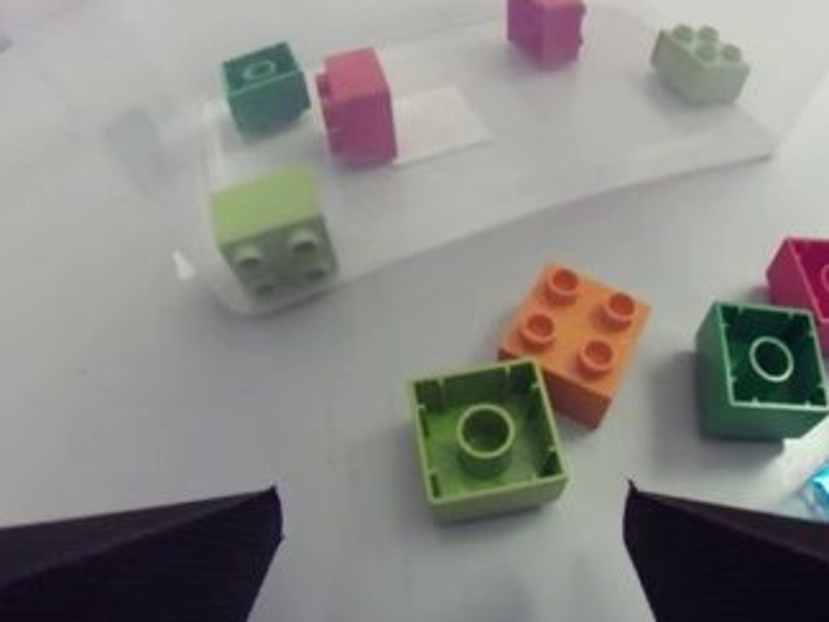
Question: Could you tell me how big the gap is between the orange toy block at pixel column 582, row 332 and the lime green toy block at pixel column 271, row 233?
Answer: 5.4 centimeters.

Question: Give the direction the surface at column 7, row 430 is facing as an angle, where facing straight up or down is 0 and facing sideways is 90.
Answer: 0°.

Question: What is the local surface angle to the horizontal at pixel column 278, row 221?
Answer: 85°.

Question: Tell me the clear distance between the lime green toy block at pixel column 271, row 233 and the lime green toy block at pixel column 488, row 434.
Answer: 4.7 centimeters.

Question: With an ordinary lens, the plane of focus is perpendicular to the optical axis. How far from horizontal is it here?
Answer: 34°.

